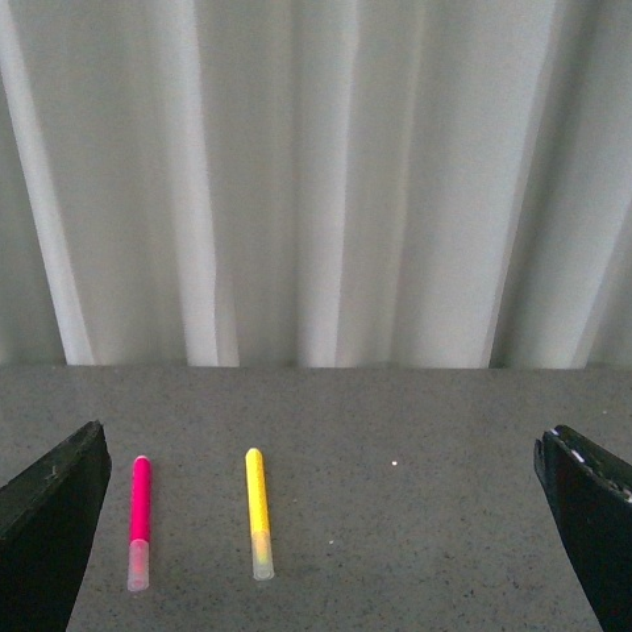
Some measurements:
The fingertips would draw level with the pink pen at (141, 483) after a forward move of 25.3 centimeters.
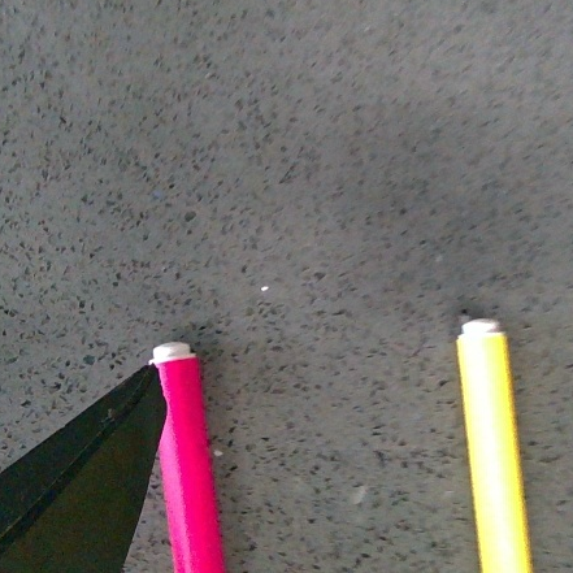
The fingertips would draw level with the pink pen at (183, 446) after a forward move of 3.0 centimeters.
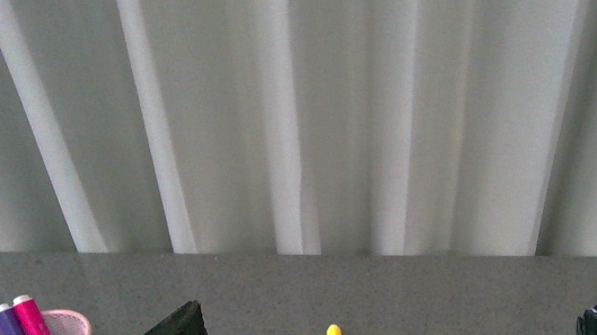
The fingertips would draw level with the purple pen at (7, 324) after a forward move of 19.6 centimeters.
